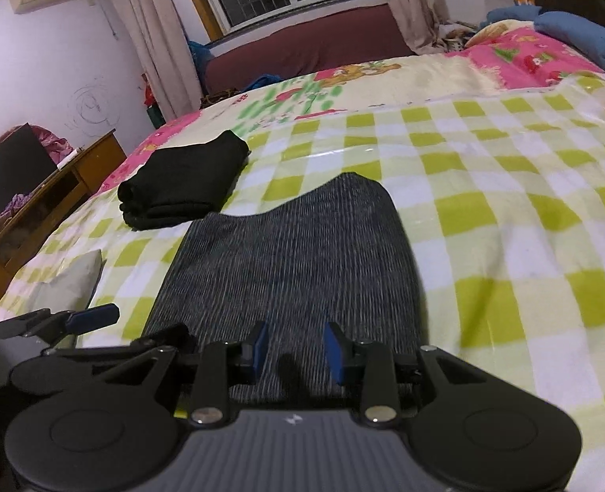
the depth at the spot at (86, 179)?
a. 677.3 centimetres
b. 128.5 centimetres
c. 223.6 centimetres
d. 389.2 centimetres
b
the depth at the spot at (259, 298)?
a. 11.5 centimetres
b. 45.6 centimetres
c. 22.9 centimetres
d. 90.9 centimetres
c
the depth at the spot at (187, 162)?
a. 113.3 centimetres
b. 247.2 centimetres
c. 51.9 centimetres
c
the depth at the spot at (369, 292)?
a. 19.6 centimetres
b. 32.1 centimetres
a
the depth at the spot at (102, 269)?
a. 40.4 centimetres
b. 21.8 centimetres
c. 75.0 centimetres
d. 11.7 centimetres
a
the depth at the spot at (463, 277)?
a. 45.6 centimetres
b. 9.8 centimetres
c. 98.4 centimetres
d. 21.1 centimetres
d
